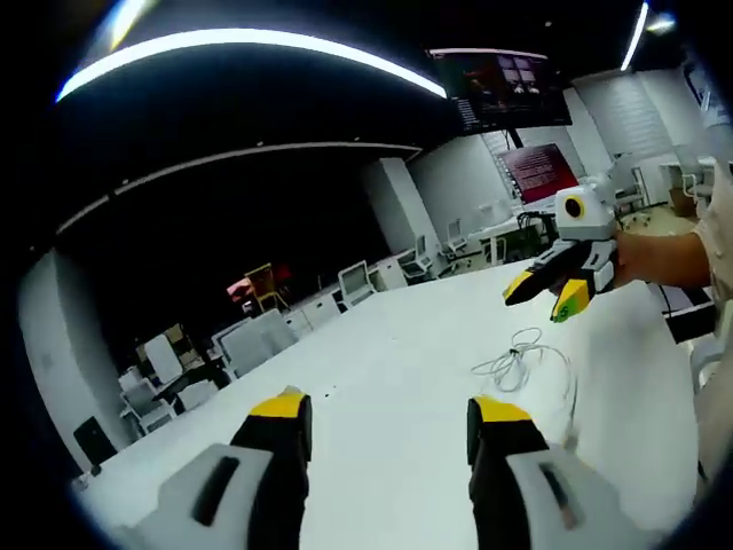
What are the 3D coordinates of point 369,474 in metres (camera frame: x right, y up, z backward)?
(-0.019, -0.233, -0.226)

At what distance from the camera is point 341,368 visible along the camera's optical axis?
0.575m

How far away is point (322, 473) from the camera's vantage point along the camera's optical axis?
9.70 inches

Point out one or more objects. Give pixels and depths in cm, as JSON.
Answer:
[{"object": "white table", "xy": [389, 344], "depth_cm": 60.4}]

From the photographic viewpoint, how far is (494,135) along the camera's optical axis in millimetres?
3637

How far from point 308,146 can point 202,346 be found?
272.8cm

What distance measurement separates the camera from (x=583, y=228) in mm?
212

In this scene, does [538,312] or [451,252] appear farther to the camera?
[451,252]

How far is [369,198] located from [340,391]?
426.4 cm

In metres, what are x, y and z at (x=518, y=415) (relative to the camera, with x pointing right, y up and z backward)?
(0.056, -0.056, -0.080)

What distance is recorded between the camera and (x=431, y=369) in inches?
16.32

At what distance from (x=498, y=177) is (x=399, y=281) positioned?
2.847 metres

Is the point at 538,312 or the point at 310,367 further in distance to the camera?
the point at 310,367

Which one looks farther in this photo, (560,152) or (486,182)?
(486,182)

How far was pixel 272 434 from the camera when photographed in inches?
2.67

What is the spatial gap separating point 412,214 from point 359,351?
3.784m

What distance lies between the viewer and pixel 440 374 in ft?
1.271

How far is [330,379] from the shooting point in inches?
21.01
